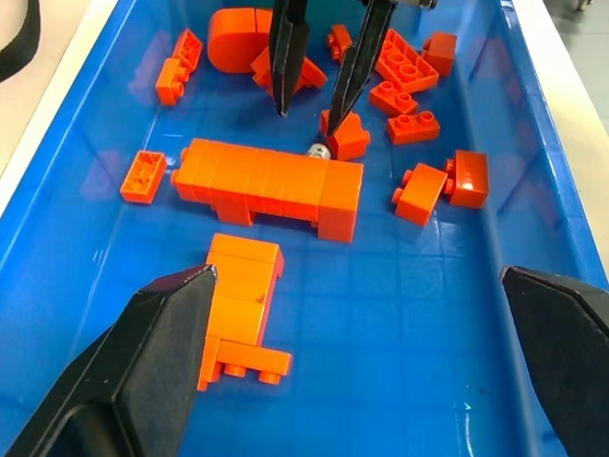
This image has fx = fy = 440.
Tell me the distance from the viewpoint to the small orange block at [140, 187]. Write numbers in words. two hundred thirty-one millimetres
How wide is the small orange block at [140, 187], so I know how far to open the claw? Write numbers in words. eighteen millimetres
